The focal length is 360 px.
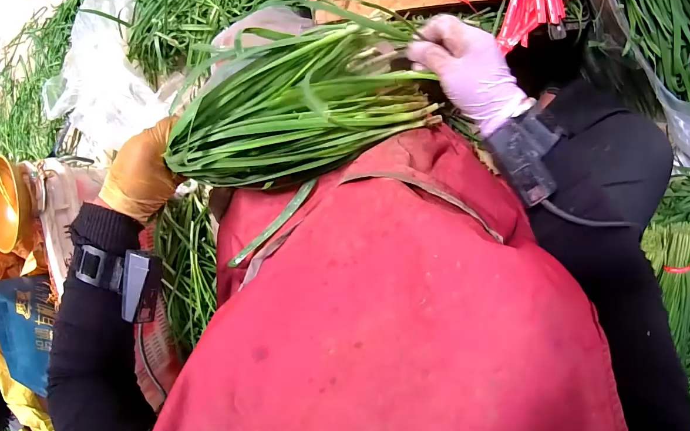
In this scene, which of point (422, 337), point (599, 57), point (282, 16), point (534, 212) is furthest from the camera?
point (599, 57)

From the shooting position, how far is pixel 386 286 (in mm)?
213

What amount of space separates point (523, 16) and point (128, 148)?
1.948 ft

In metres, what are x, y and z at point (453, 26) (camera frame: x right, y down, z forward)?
(0.098, -0.166, 0.282)

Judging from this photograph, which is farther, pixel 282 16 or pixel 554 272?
pixel 282 16

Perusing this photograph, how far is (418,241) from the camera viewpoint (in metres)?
0.23

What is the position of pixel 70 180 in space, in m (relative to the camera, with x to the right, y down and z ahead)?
(-0.546, -0.047, 0.570)

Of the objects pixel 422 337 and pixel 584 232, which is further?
pixel 584 232

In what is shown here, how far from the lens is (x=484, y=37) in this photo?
0.28 m

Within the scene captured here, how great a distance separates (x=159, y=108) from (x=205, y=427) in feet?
2.51

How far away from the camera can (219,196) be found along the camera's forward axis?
1.335 ft

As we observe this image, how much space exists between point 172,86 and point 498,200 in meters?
0.72

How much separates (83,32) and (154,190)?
2.524ft

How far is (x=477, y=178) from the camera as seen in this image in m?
0.36

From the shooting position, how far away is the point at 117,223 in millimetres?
296

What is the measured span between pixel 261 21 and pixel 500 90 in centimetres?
30.3

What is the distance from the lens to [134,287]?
0.943 ft

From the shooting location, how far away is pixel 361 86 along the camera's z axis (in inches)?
12.99

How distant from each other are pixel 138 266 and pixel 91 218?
0.230 feet

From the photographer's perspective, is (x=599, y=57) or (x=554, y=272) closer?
(x=554, y=272)

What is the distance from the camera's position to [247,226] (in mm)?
413

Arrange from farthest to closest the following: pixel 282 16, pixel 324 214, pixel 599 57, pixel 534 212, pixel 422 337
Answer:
pixel 599 57
pixel 282 16
pixel 534 212
pixel 324 214
pixel 422 337

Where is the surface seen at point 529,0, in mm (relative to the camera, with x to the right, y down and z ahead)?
(318, -352, 477)
